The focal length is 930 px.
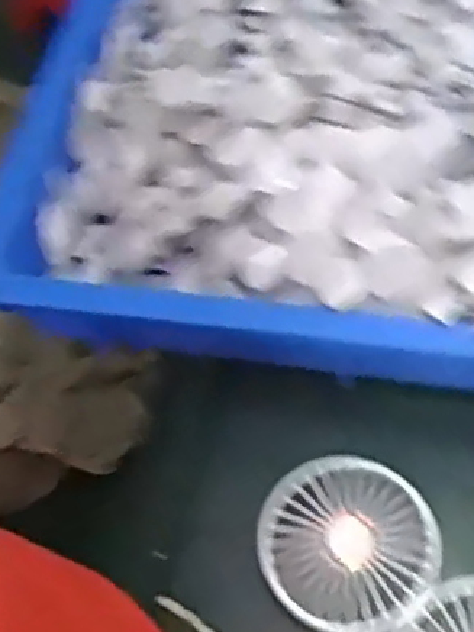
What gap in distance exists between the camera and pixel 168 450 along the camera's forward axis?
44.44 inches

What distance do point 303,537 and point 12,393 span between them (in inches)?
26.00

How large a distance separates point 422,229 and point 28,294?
0.21 metres

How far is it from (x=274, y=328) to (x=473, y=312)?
0.10 meters

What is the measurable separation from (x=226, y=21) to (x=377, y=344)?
0.959ft

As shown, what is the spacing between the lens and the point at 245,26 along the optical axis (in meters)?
0.65

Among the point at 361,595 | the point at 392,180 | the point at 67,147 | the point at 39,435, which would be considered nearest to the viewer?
the point at 361,595

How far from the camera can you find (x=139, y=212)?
1.733 feet

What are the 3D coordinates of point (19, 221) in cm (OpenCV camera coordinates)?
(-12.9, -5.7, 55.6)

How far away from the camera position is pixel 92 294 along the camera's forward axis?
0.49 meters

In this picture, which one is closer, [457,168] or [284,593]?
[284,593]

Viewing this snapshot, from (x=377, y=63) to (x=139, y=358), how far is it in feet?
1.94

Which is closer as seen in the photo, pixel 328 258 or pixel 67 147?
pixel 328 258

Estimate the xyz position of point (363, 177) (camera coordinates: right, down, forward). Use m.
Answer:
(0.069, -0.076, 0.503)

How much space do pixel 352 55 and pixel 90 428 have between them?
555 mm

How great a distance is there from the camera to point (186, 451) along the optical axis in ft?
3.71

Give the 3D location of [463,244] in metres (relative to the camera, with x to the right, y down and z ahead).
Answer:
(0.121, -0.038, 0.489)

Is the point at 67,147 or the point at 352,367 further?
the point at 67,147

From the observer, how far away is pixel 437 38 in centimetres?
62.7

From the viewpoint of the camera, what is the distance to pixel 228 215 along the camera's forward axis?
49.8cm

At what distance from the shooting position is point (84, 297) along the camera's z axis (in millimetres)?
491

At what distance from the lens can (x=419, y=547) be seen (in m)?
0.47

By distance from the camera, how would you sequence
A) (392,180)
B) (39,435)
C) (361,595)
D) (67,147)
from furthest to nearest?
(39,435) > (67,147) > (392,180) > (361,595)
